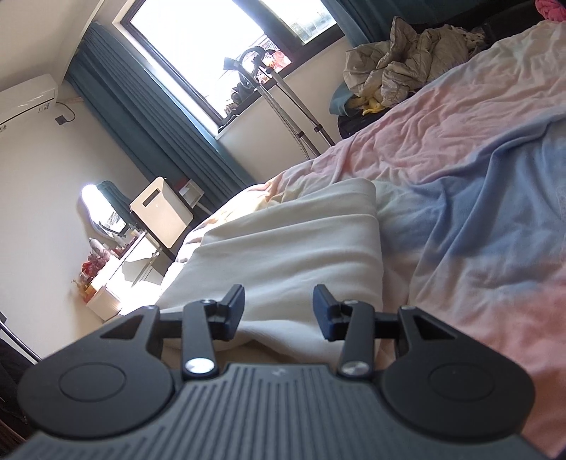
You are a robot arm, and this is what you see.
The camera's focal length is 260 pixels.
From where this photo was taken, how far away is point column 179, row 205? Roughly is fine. 1.5 metres
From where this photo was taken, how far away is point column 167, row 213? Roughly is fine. 1.5 metres
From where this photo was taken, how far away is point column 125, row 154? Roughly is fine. 1.9 metres
